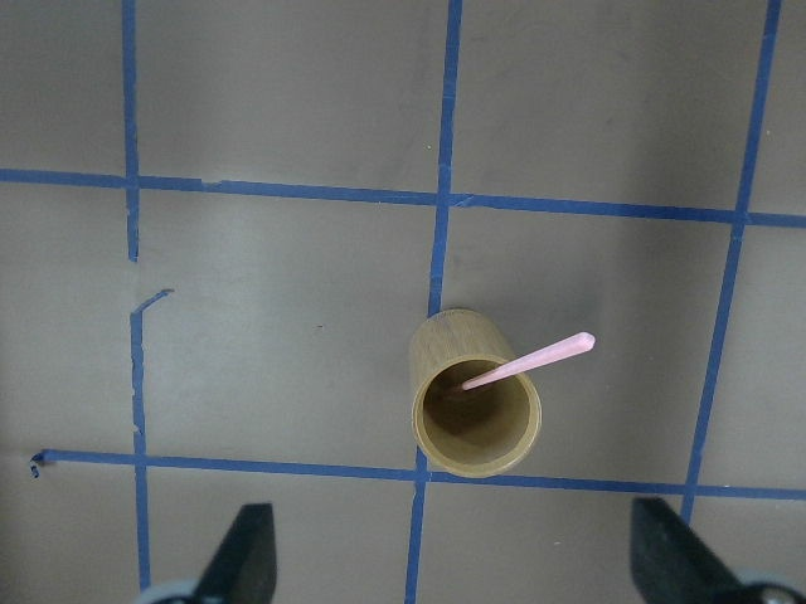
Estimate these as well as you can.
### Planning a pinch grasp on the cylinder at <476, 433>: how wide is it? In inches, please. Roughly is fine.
3 inches

